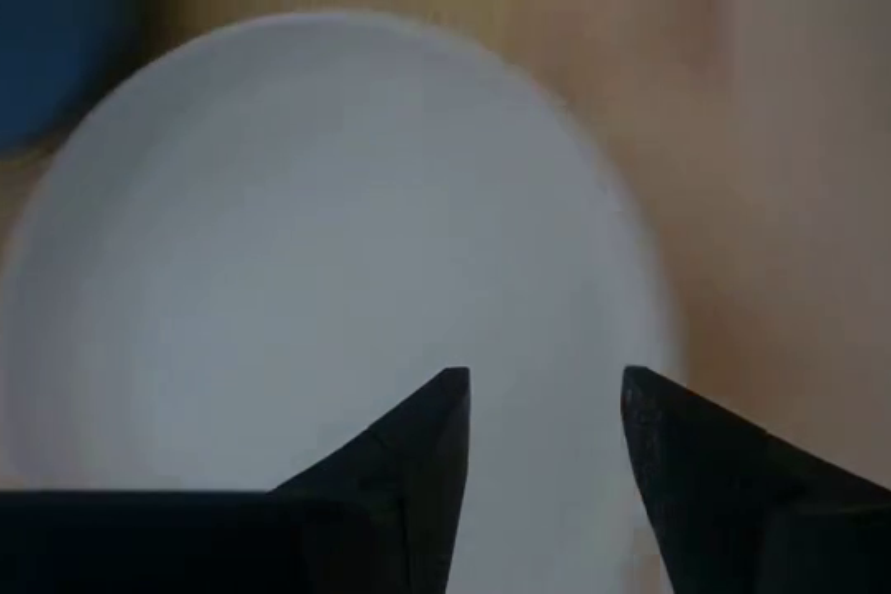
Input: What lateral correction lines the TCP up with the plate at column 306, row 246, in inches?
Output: Around 3 inches left.
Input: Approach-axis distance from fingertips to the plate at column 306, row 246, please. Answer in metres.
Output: The plate at column 306, row 246: 0.06 metres.
